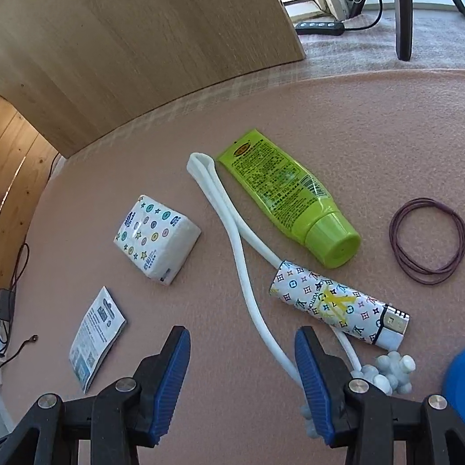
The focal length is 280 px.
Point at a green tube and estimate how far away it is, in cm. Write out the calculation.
Pixel: (288, 193)
Edges: (271, 219), (316, 178)
Span in pixels = √((316 − 271)² + (219 − 178)²) = 61 px
Physical span ≈ 4.0 cm
Depth = focal length × physical span ÷ span in pixels = 280 × 4.0 ÷ 61 = 18.4 cm
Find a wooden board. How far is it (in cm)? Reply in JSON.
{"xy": [97, 54], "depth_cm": 26.5}
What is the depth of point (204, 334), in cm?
18.8
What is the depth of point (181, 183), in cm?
25.4
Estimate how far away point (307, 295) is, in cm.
14.7
